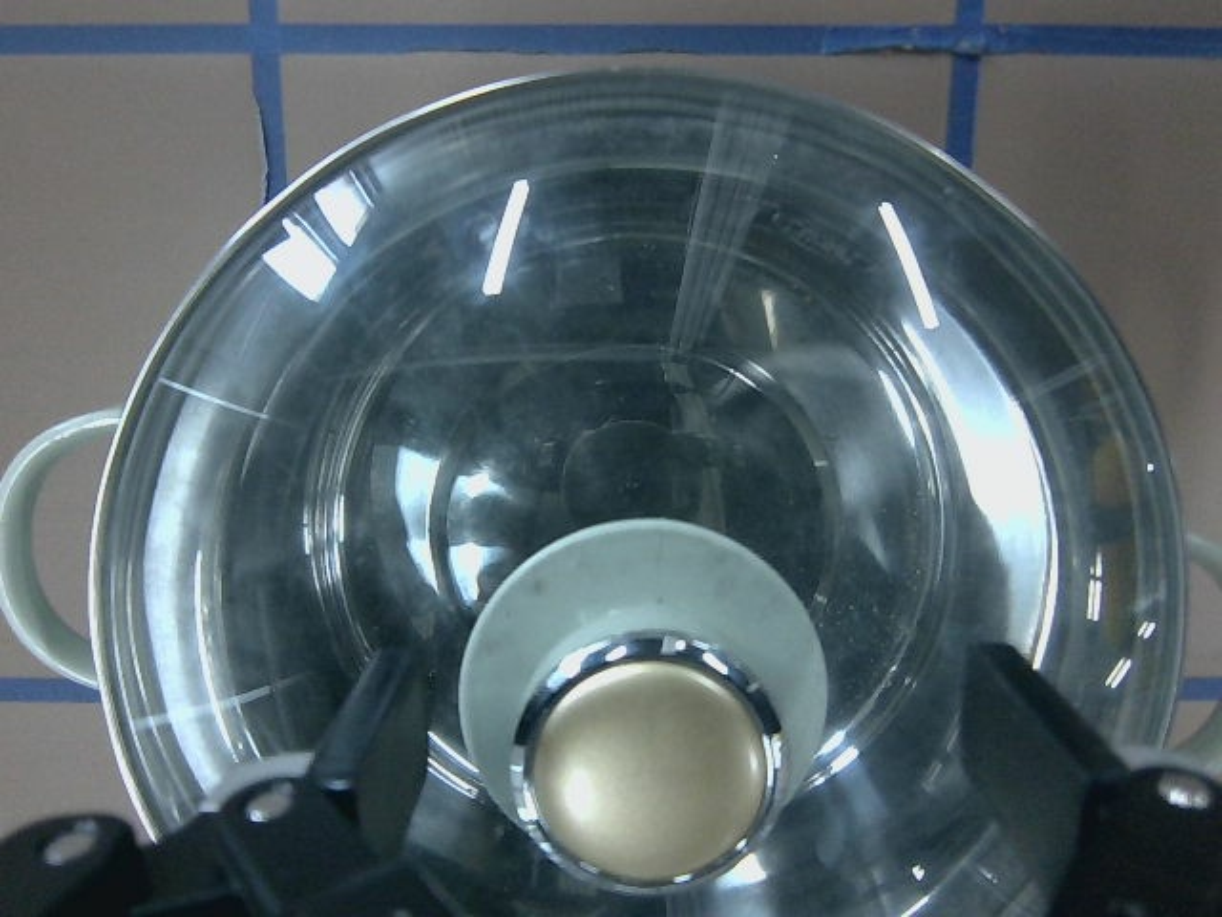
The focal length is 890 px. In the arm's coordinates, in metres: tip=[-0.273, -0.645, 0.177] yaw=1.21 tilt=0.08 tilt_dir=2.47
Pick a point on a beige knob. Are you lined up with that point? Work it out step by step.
Beige knob: pixel (652, 763)
Going straight down, the gripper lands at: (691, 672)
Offset right in the picture ≈ -0.007 m
Offset up in the picture ≈ -0.006 m
Picture right, in the arm's axes = (cos(yaw), sin(yaw)) = (cos(1.21), sin(1.21)) = (0.353, 0.936)
Picture up, in the arm's axes = (-sin(yaw), cos(yaw)) = (-0.936, 0.353)
Move = offset right * picture right + offset up * picture up = -0.007 * (0.353, 0.936) + (-0.006) * (-0.936, 0.353) = (0.003, -0.009) m
New position = tip + move = (-0.273, -0.645) + (0.003, -0.009) = (-0.270, -0.654) m
Length of the move = sqrt(0.003^2 + (-0.009)^2) = 0.009 m
Lined up (within 0.02 m)? 0.009 < 0.02, so yes
